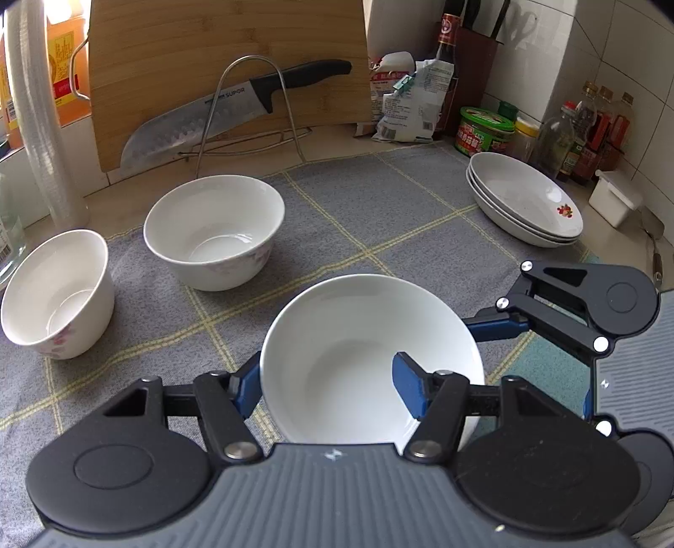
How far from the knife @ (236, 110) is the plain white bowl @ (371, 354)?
~11.6 inches.
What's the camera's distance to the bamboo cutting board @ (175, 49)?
~9.4 inches.
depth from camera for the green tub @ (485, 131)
~17.4 inches.
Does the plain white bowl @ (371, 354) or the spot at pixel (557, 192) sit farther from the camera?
The spot at pixel (557, 192).
